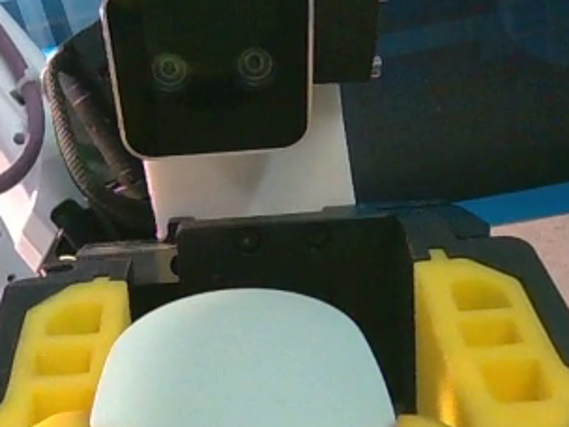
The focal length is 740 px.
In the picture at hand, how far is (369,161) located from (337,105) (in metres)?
0.604

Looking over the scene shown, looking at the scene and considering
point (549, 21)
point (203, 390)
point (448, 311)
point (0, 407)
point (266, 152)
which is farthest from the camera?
point (549, 21)

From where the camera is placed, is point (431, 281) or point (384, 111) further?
point (384, 111)

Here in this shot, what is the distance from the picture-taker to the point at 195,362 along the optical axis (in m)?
0.100

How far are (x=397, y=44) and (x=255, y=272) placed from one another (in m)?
0.581

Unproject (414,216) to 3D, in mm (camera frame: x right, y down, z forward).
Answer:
(29, 1, 169)

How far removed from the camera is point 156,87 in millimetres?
150

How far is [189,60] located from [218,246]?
47mm

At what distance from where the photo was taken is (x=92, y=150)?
238 millimetres

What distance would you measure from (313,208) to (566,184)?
2.192ft

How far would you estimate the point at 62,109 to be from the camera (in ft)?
0.788

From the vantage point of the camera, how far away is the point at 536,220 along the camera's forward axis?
2.451 ft

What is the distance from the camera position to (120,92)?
150 mm

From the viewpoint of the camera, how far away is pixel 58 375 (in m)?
0.128

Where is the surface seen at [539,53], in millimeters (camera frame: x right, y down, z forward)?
(249, -157, 726)

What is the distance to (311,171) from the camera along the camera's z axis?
0.182 meters

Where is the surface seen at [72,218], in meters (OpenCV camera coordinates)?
(-0.086, 0.002, 0.292)

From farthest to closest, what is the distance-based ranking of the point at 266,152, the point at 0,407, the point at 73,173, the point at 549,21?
1. the point at 549,21
2. the point at 73,173
3. the point at 266,152
4. the point at 0,407

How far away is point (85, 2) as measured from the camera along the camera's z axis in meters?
0.687

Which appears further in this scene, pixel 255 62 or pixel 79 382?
pixel 255 62

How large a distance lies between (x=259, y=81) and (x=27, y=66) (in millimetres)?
193
